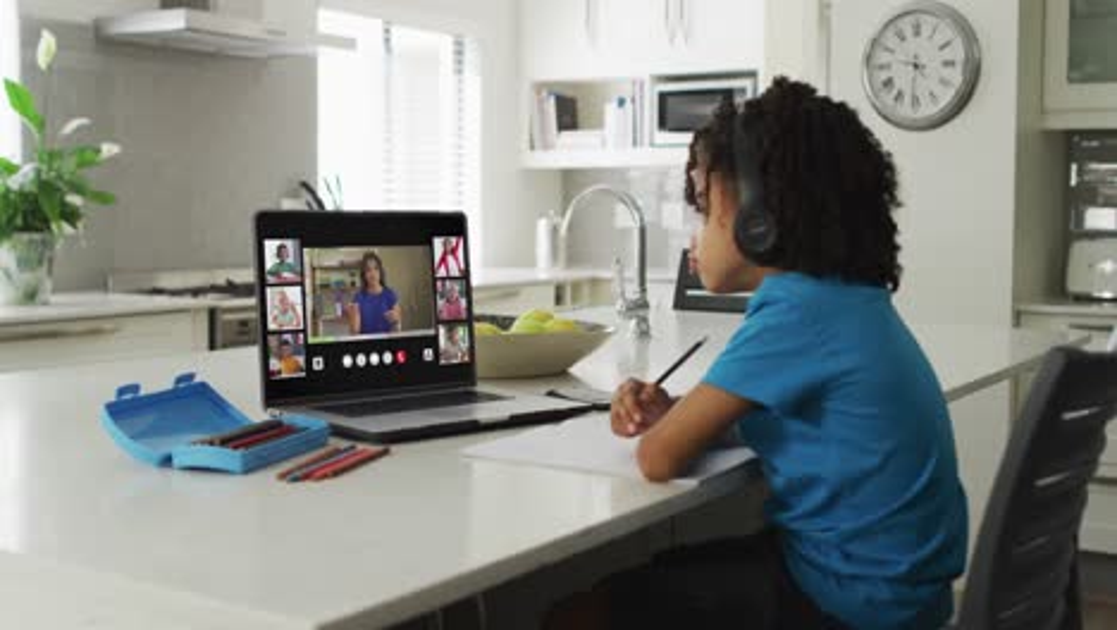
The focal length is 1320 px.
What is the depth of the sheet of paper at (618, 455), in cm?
153.9
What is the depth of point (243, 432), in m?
1.50
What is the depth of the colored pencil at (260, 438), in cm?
149.3
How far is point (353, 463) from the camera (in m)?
1.46
